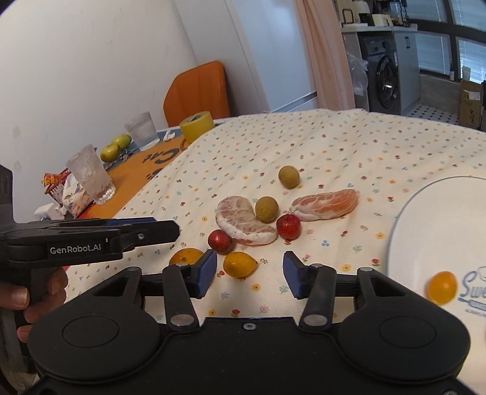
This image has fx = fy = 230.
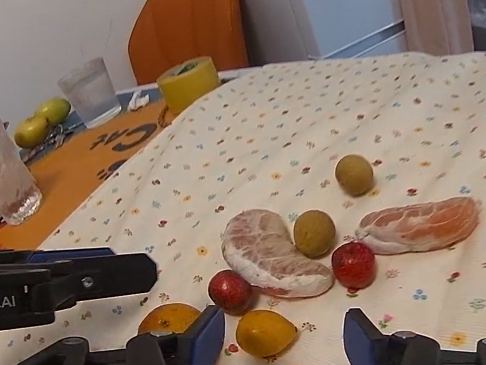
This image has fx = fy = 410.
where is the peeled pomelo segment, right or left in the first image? right
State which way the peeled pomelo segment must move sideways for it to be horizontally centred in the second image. left
